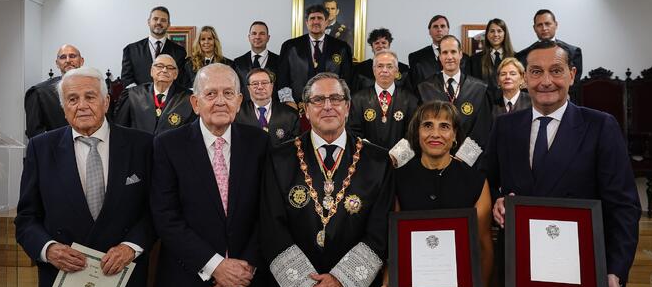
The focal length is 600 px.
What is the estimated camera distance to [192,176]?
2.50 m

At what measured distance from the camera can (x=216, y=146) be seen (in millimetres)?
2571

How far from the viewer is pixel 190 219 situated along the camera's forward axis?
2516mm

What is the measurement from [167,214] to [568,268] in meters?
1.58

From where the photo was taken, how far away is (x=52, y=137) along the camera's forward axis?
256 cm

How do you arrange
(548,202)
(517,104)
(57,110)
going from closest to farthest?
(548,202), (517,104), (57,110)

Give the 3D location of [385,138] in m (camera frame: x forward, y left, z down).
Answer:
(4.74, -0.47, -0.04)

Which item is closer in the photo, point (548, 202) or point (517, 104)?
point (548, 202)

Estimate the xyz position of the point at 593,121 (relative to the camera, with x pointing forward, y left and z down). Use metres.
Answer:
(2.45, -1.09, -0.09)

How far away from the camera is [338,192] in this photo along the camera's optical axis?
8.09 feet

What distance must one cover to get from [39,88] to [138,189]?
3.51 metres

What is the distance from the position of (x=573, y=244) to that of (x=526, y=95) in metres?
2.64

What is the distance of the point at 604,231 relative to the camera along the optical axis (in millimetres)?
2453

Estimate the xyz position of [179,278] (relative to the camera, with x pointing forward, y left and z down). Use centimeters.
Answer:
(252, 62, 57)

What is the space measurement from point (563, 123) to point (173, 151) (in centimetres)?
162

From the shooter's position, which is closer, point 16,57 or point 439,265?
point 439,265

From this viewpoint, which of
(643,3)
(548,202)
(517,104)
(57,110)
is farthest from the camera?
(643,3)

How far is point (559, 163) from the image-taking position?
2416mm

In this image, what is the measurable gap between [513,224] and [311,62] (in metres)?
3.95

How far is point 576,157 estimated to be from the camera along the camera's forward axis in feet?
7.91

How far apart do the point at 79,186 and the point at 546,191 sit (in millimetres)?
1903

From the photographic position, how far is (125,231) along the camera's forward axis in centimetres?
254

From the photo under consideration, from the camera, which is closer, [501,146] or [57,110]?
[501,146]
